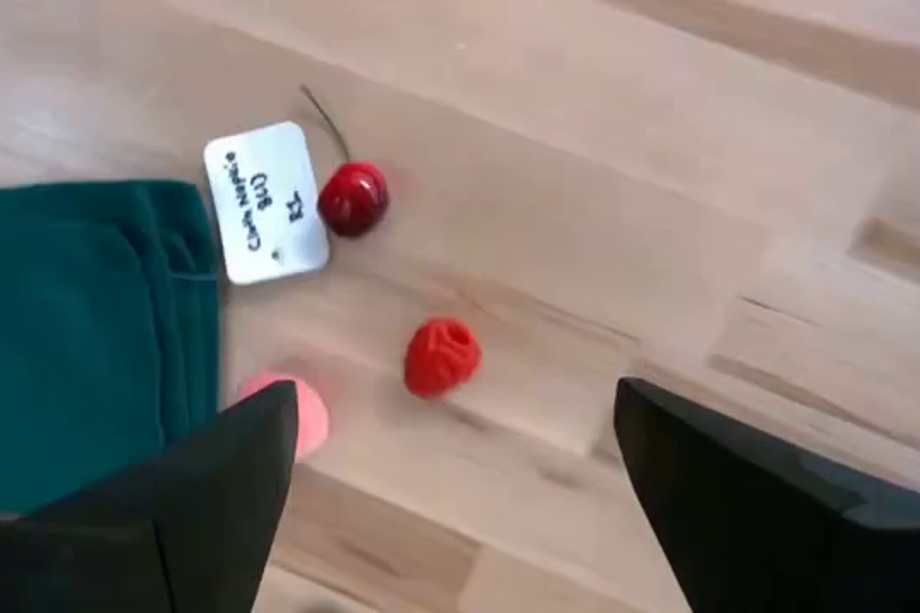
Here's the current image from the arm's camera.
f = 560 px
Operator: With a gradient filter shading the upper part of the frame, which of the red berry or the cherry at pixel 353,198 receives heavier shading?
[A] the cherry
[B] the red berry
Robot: [A] the cherry
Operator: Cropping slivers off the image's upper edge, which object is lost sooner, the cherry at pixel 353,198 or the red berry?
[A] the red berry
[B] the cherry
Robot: [B] the cherry
